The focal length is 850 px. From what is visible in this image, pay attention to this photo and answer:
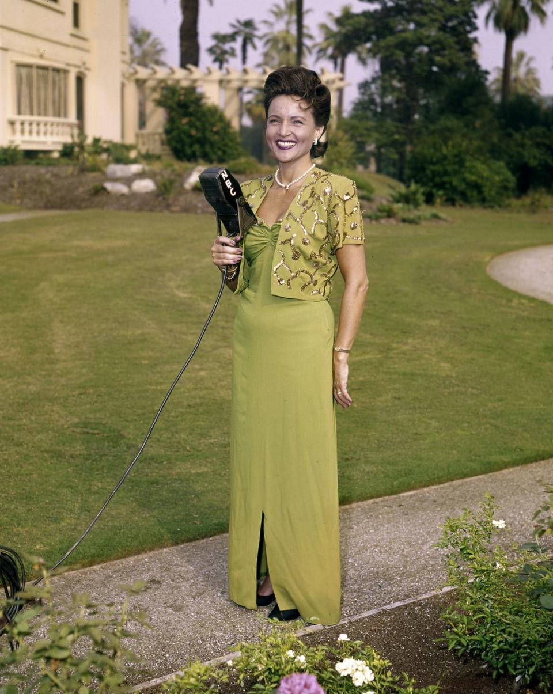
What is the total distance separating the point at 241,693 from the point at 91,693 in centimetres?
62

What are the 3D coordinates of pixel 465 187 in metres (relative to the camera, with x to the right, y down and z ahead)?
(5.77, -4.88, 26.00)

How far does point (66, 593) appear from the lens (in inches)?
153

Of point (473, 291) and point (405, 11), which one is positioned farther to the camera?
point (405, 11)

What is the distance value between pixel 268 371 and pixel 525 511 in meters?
2.14

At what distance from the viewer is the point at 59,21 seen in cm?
2805

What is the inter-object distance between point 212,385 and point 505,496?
3.46m

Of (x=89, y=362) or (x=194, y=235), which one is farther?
(x=194, y=235)

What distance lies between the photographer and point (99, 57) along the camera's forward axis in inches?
1176

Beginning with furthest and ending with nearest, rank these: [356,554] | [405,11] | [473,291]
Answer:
[405,11], [473,291], [356,554]

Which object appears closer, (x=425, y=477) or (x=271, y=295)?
(x=271, y=295)

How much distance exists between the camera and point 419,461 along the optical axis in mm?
5891

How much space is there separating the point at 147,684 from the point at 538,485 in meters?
3.12

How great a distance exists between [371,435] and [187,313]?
473 centimetres

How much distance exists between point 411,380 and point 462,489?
2913mm

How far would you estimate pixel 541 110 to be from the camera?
3238 cm

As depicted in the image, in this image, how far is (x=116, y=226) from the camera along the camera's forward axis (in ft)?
55.9

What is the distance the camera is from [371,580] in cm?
407

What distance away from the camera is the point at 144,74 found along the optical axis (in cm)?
3072

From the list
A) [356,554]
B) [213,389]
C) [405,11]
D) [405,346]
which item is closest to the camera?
[356,554]

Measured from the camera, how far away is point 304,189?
351cm

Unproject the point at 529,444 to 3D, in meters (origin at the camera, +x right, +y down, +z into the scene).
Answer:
(1.88, 0.72, 6.32)

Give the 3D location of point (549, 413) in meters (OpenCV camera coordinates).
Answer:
(2.30, 0.56, 7.15)
